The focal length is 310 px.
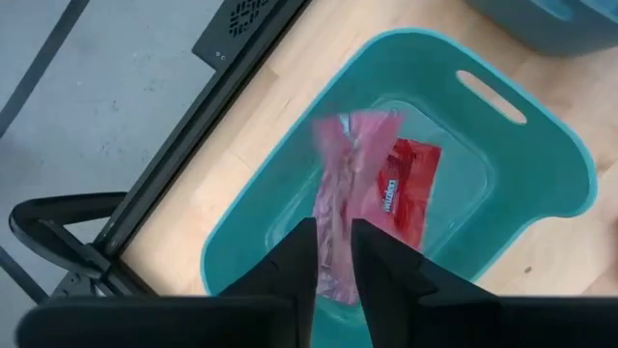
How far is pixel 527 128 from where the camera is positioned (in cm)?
17.5

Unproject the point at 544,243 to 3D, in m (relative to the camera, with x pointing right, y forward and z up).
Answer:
(0.174, 0.231, -0.049)

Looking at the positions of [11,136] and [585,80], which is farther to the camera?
[11,136]

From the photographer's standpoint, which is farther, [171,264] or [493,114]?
[171,264]

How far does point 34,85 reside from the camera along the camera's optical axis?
1266 millimetres

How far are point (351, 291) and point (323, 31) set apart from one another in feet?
0.683

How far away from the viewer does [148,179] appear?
0.263m

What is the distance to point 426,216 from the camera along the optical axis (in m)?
0.242

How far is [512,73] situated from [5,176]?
5.903ft

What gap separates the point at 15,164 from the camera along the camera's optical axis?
1.295 m

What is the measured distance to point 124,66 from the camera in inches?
46.94

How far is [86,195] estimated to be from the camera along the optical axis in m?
0.327

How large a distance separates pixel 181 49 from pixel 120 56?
25.9cm

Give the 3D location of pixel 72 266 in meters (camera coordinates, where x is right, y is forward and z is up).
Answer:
(-0.192, 0.248, -0.071)

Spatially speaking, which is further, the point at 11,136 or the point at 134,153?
the point at 11,136

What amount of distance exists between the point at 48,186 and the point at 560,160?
5.377ft

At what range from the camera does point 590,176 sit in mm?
155
